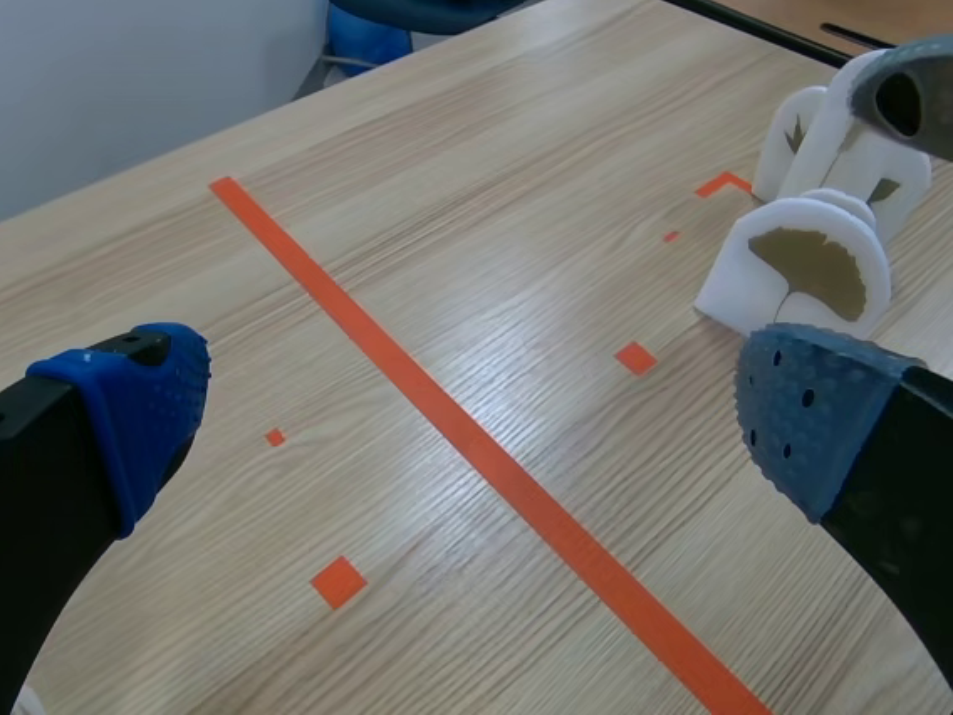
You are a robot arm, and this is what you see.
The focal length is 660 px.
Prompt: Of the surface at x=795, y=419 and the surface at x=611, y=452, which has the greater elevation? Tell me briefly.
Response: Of the surface at x=795, y=419 and the surface at x=611, y=452, the surface at x=795, y=419 is higher.

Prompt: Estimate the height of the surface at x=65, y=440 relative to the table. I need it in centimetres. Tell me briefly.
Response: Measured up from the table, the surface at x=65, y=440 is at 24.9cm.

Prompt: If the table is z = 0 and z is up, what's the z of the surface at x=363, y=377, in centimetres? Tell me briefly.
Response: The surface at x=363, y=377 is 0.0cm above the table.

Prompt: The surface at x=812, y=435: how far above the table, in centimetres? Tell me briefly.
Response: Measured up from the table, the surface at x=812, y=435 is at 23.8cm.

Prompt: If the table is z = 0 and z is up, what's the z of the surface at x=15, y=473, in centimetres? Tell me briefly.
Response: Relative to the table, the height of the surface at x=15, y=473 is 25.4cm.

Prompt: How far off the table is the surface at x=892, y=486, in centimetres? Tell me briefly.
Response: Measured up from the table, the surface at x=892, y=486 is at 24.4cm.

